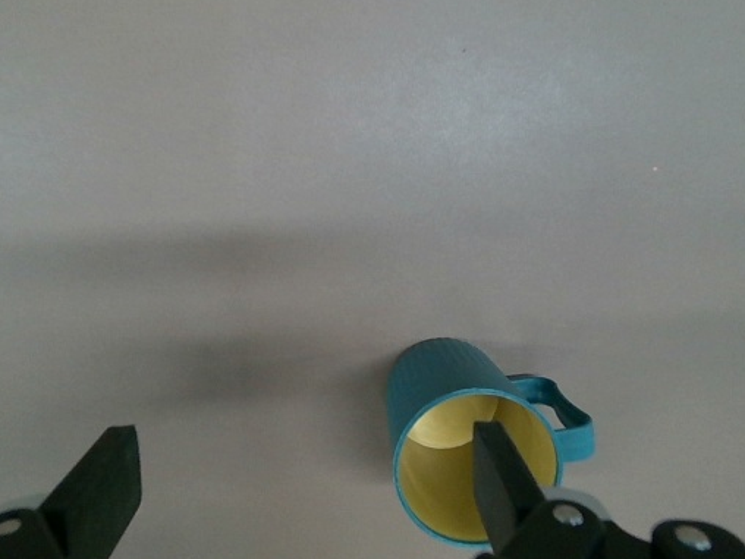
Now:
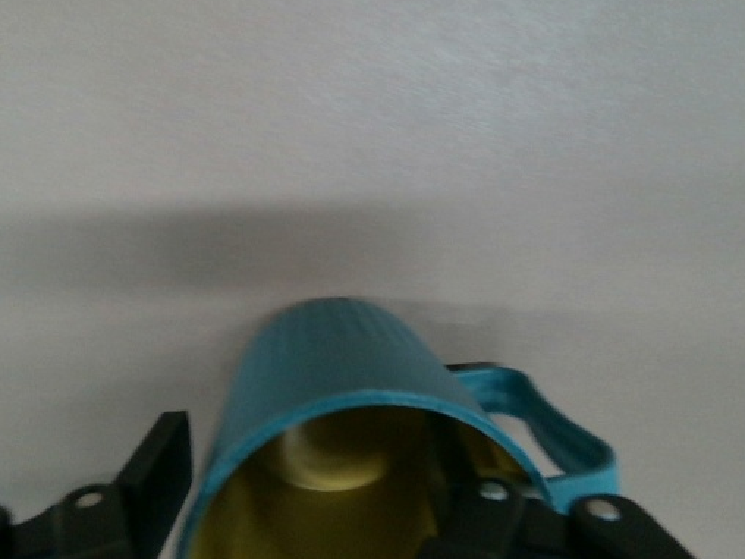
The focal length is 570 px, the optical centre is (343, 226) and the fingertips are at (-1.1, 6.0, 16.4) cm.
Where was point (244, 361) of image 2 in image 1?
[396, 376]
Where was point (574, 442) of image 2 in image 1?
[573, 415]
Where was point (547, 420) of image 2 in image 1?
[562, 405]
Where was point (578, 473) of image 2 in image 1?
[572, 428]
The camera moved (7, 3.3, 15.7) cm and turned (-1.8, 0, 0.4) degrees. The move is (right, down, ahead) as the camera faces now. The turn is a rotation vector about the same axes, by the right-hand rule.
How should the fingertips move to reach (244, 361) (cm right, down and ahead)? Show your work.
In image 1: (396, 376)
Lens distortion: small
With the camera's turn undone = (396, 376) rotated by (1.8, 0, -0.4) degrees = (397, 357)
Disparity in x = 397 - 244 = 153 px
Pixels from centre = 397 - 343 = 54 px
Depth = (focal length × move right - pixels from centre × move ahead) / disparity = (570 × 7 - 54 × 15.7) / 153 = (3990 - 847.8) / 153 = 3142.2 / 153 = 20.5 cm
Right of the camera = (x - centre x) × depth / focal length = (244 - 343) × 20.5 / 570 = -3.6 cm
Down from the camera = (y - centre y) × depth / focal length = (361 - 226) × 20.5 / 570 = 4.9 cm
From the fingertips = (right, down, depth) - fingertips = (-3.6, 4.9, 20.5) - (-1.1, 6.0, 16.4) = (-2.5, -1.1, 4.1) cm
Is that point where the fingertips would close? no
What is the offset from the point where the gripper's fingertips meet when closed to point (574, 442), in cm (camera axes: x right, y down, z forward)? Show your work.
In image 1: (573, 415)
Lens distortion: small
With the camera's turn undone = (573, 415) rotated by (1.8, 0, -0.4) degrees = (572, 394)
Disparity in y = 394 - 442 = -48 px
Pixels from centre = 394 - 226 = 168 px
Depth = (focal length × move down - pixels from centre × move ahead) / disparity = (570 × 3.3 - 168 × 15.7) / (-48) = (1881 - 2637.6) / (-48) = -756.6 / (-48) = 15.8 cm
Right of the camera = (x - centre x) × depth / focal length = (574 - 343) × 15.8 / 570 = 6.4 cm
Down from the camera = (y - centre y) × depth / focal length = (442 - 226) × 15.8 / 570 = 6.0 cm
From the fingertips = (right, down, depth) - fingertips = (6.4, 6.0, 15.8) - (-1.1, 6.0, 16.4) = (7.5, 0.0, -0.6) cm
Is that point where the fingertips would close? no
